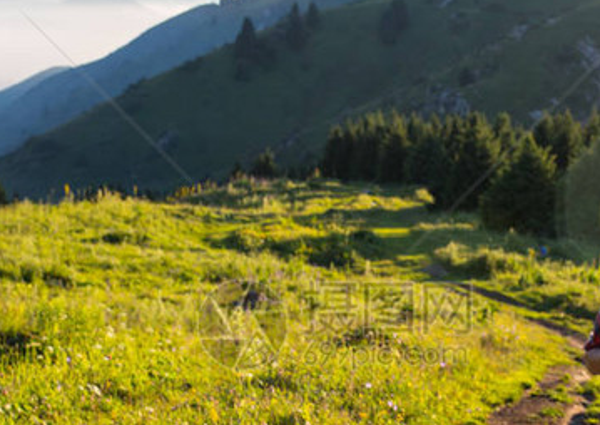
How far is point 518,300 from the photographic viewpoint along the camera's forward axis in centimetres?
2321

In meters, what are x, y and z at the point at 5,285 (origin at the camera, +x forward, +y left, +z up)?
(14.22, 5.44, -1.39)

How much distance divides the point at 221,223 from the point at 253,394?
21257mm

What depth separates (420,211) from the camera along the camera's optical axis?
52213mm

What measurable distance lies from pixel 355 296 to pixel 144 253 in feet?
21.0

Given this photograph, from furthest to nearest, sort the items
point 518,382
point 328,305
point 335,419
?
point 328,305 → point 518,382 → point 335,419

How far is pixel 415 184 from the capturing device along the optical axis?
241 feet

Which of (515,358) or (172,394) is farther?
(515,358)

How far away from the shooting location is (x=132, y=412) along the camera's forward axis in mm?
8325

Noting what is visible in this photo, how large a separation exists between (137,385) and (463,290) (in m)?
15.2

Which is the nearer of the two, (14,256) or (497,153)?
(14,256)

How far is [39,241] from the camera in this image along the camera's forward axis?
2002 cm

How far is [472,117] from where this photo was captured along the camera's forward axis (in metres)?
65.9

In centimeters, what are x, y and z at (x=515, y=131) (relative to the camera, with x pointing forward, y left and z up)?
(7438, -2106, 766)

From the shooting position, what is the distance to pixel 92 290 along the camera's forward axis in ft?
48.1

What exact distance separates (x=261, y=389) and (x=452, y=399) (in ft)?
10.1

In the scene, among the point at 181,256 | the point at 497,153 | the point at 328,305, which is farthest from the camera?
the point at 497,153

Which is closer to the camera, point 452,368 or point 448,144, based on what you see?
point 452,368

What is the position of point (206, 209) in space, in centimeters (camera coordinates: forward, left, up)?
(3295, 397, 0)

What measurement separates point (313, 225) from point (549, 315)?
13.8 metres

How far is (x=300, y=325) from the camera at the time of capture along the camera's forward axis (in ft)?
43.7

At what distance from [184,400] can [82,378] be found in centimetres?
127

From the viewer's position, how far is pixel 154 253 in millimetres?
20252
